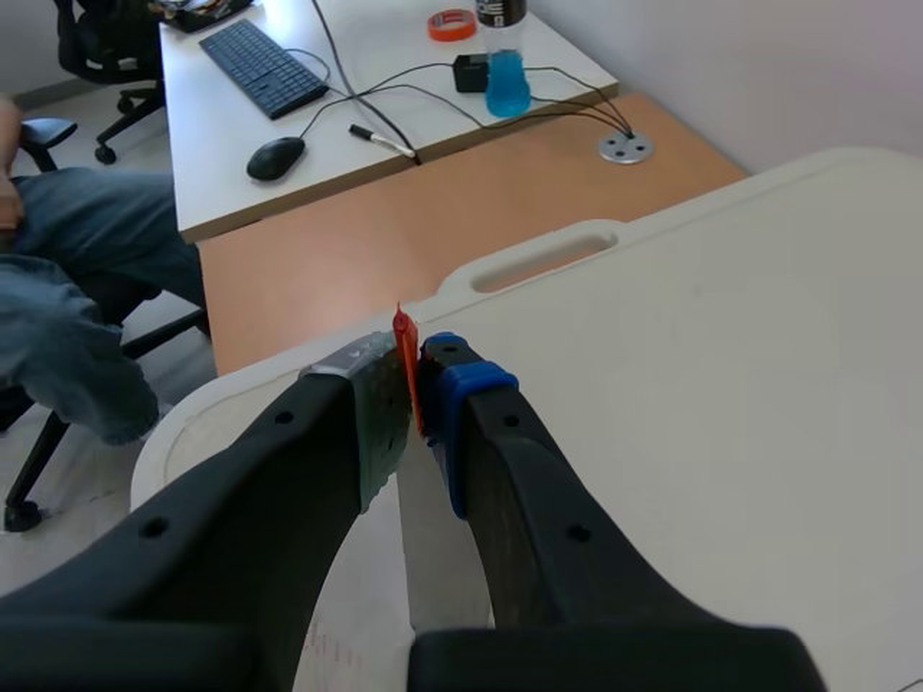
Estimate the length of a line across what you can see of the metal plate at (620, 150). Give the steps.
True size ≈ 7.5 cm
Opposite edges: (597, 147), (654, 147)
Size in pixels = 654 − 597 = 57 px
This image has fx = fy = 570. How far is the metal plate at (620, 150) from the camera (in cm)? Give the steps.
Distance from the camera = focal length × true size / size in pixels = 570 × 7.5 / 57 = 75.0 cm
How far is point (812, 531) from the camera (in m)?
0.24
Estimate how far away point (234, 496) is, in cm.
7.0
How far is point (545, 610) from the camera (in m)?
0.06
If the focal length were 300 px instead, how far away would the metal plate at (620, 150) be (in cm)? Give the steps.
Distance from the camera = focal length × true size / size in pixels = 300 × 7.5 / 57 = 39.5 cm
